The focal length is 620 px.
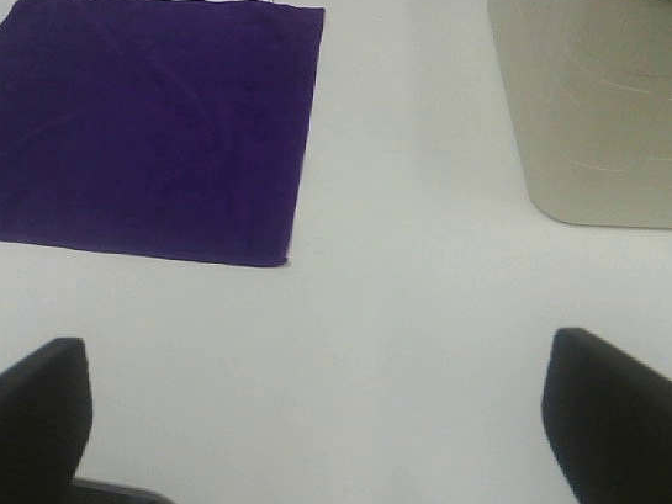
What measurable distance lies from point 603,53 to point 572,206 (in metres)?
0.13

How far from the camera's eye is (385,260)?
17.77 inches

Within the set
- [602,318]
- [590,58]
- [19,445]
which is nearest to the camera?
[19,445]

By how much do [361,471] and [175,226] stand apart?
22.2cm

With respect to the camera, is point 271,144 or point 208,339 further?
point 271,144

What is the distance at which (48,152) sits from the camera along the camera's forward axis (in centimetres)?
50.4

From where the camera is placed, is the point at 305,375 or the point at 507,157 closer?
the point at 305,375

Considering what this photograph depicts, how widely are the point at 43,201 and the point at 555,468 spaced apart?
40.1 cm

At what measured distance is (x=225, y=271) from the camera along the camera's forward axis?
1.446 feet

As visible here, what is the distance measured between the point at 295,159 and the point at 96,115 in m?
0.18

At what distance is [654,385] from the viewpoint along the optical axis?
0.10m

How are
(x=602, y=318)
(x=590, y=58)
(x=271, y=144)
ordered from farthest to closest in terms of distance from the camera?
(x=271, y=144) → (x=602, y=318) → (x=590, y=58)

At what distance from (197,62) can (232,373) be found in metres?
0.32

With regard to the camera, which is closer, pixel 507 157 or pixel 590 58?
pixel 590 58

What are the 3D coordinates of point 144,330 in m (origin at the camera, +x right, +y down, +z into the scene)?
(-0.127, 0.052, 0.411)

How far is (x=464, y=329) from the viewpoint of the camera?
0.42m

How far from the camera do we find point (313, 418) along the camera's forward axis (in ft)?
1.25

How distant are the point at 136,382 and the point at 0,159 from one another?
243mm

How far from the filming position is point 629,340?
419mm

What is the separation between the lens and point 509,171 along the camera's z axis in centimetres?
50.9

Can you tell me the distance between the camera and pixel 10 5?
2.073 feet

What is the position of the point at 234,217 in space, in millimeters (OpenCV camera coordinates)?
(-78, -26, 470)

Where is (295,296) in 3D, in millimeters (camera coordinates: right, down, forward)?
(-28, 31, 430)
